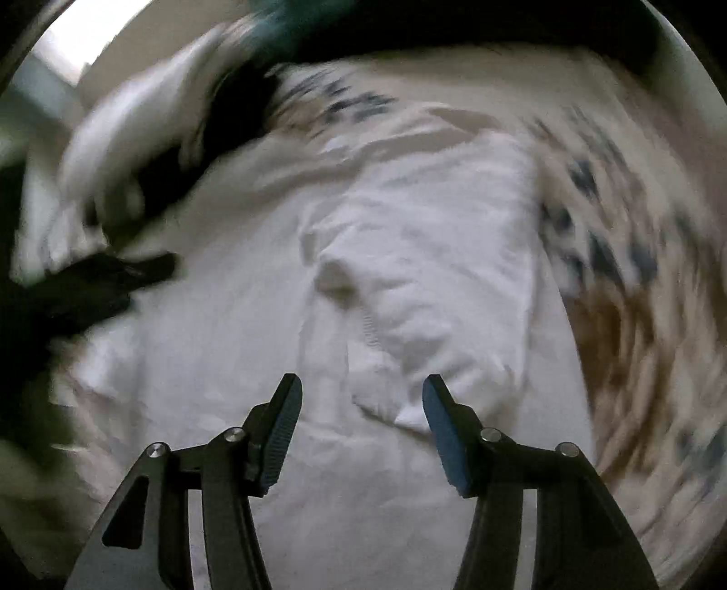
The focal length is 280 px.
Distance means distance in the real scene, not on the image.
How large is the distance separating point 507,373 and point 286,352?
12.1cm

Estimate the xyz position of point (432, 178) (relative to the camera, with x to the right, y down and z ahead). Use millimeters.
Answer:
(46, -81, 166)

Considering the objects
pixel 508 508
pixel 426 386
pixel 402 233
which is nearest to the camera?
pixel 508 508

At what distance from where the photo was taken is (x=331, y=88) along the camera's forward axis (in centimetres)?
21.6

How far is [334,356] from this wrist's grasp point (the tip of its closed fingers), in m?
0.03

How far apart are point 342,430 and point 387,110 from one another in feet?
0.77

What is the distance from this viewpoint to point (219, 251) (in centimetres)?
19.4

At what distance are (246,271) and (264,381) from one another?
0.08 m

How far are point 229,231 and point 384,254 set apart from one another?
0.13 metres

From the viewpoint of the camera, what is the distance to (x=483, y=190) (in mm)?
156

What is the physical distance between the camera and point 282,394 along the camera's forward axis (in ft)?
0.31

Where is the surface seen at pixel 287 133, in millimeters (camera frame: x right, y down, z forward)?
(-65, -148, 208)

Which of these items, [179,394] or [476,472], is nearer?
[476,472]

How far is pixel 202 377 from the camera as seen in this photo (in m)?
0.17

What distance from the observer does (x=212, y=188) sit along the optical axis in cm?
19.5

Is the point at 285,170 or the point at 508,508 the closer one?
the point at 508,508

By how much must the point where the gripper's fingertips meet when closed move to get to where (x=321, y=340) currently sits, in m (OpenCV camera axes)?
(-0.024, -0.015, 0.027)

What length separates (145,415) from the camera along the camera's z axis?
0.16 meters

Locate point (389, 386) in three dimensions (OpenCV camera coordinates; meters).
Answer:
(0.014, 0.044, 0.140)

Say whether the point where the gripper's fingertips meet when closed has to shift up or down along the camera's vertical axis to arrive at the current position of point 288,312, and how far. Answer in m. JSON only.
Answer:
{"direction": "up", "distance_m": 0.030}

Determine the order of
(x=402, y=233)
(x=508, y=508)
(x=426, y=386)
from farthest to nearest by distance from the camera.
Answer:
(x=402, y=233) > (x=426, y=386) > (x=508, y=508)

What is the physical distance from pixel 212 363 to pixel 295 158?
164 millimetres

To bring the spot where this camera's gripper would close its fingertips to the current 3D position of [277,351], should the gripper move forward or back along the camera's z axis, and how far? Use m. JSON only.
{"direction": "forward", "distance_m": 0.031}

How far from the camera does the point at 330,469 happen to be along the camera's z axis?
0.434 ft

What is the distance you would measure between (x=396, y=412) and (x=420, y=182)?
14.0 cm

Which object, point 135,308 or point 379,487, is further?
point 135,308

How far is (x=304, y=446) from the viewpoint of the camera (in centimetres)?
14.0
